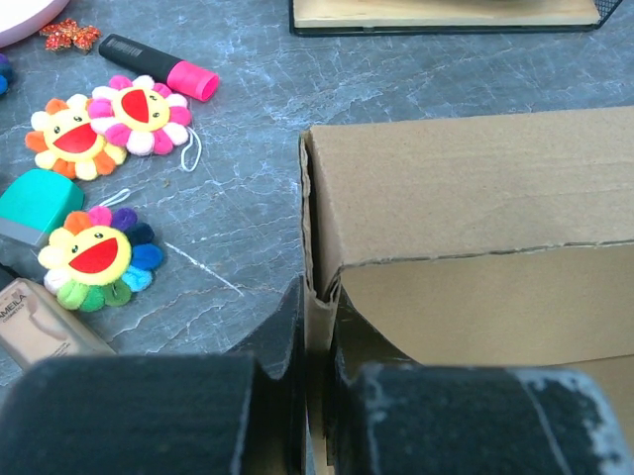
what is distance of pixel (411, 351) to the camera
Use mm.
Pixel (411, 351) sits about 191 millimeters away.
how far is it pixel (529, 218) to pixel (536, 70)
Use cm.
Around 33.3 centimeters, point to point.
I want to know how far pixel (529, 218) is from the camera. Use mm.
It's about 88 millimeters away.
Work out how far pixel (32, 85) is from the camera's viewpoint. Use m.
Depth: 0.315 meters.
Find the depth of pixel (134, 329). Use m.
The depth is 0.248 meters.
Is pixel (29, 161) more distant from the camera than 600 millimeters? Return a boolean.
false
